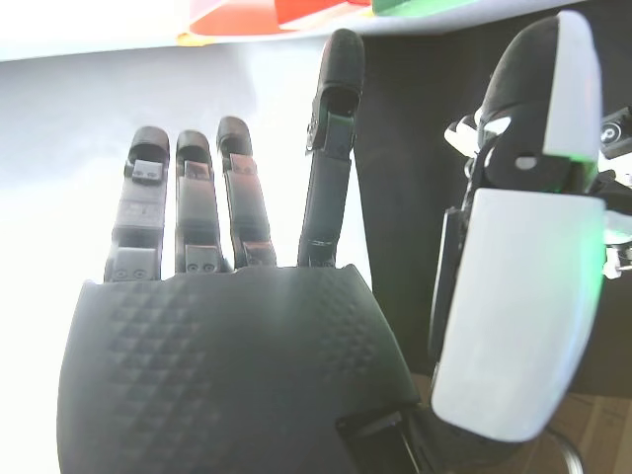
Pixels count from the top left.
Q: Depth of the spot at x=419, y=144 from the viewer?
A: 27.6 in
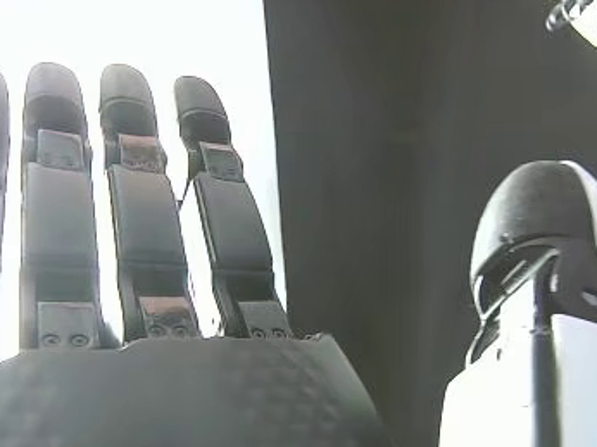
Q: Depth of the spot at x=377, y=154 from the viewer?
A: 33.0 in
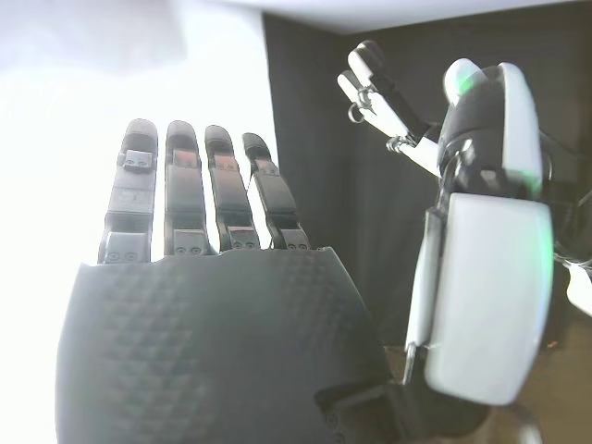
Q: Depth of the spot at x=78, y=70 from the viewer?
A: 14.1 in
